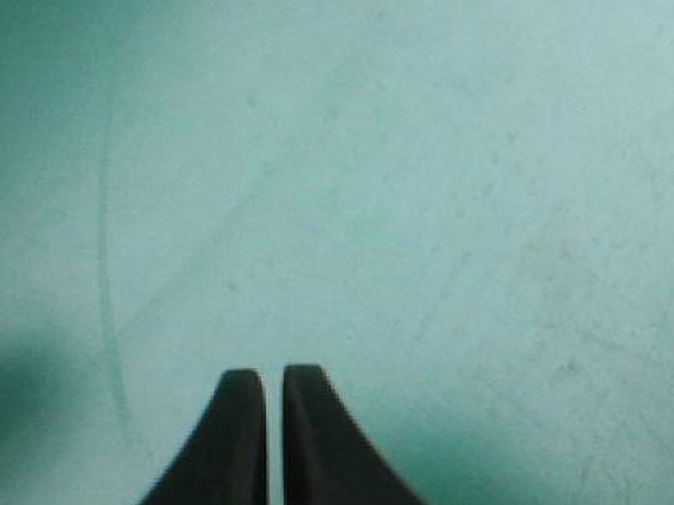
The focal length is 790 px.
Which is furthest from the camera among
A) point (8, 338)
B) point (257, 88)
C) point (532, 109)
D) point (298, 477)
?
point (532, 109)

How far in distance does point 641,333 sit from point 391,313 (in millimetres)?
110

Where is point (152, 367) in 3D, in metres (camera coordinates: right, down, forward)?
(-0.046, 0.028, 0.193)

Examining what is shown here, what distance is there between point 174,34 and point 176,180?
39 millimetres

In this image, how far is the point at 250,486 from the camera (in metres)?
0.086

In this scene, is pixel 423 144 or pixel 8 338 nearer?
pixel 8 338

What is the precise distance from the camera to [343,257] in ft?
0.744

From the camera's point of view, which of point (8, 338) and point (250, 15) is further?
point (250, 15)

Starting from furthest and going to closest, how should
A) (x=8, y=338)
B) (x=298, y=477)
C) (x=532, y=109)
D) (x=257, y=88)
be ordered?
(x=532, y=109), (x=257, y=88), (x=8, y=338), (x=298, y=477)

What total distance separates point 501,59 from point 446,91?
0.028 metres

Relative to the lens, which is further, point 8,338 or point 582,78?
point 582,78

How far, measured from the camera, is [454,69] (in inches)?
10.08

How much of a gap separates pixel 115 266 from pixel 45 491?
53 millimetres

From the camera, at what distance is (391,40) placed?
243 mm

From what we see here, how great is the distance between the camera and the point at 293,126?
0.221 meters

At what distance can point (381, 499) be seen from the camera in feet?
0.269

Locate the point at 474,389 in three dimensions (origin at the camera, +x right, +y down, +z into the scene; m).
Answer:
(0.042, 0.042, 0.250)

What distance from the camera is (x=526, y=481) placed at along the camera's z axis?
0.259 m

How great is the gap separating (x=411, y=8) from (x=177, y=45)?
0.082 m

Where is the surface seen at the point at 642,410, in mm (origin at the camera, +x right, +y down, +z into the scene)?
(106, 55, 292)

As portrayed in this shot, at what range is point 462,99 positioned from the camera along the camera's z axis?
25.7cm

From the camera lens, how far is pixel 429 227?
0.805 ft

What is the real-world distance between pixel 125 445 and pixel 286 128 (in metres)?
0.094
